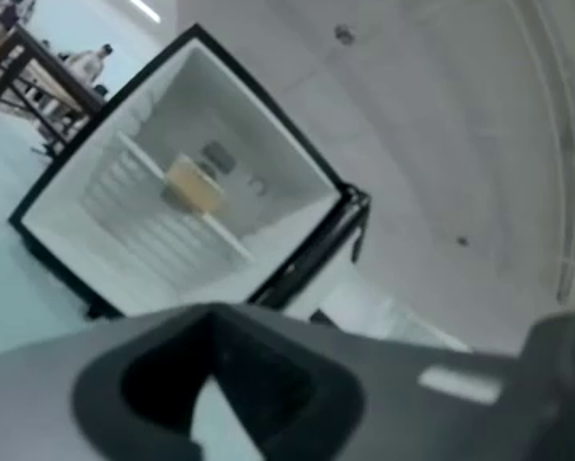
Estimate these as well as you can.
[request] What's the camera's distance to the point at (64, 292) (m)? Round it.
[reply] 0.29
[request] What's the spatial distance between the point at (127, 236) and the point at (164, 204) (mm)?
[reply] 120
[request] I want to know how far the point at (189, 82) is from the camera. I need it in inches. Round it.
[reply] 15
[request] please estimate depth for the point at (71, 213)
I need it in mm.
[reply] 359
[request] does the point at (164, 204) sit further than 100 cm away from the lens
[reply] no
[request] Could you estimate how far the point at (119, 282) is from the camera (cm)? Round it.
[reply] 37
